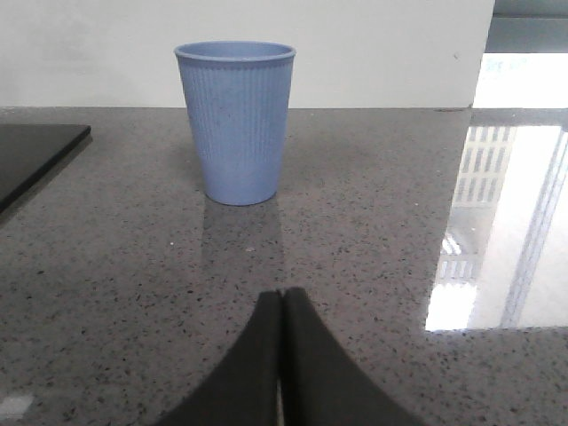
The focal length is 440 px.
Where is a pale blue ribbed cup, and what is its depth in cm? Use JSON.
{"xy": [235, 82], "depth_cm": 27.1}
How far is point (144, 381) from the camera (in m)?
0.185
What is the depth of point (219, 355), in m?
0.197
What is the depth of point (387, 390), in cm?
18.3
